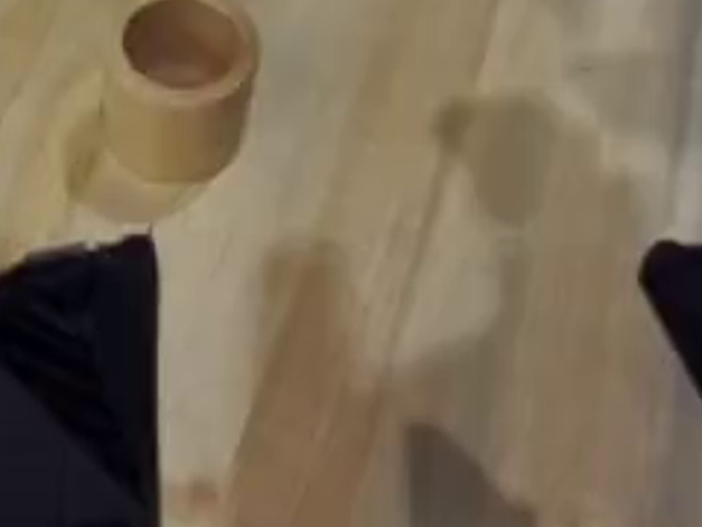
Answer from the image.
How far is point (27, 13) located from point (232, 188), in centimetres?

12.4 centimetres

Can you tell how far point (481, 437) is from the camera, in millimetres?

405 millimetres

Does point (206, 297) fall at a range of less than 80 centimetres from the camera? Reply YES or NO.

YES

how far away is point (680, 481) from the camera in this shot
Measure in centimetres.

41.3 centimetres

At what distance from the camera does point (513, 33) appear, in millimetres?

489 millimetres

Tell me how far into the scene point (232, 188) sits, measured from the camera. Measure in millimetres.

429 millimetres

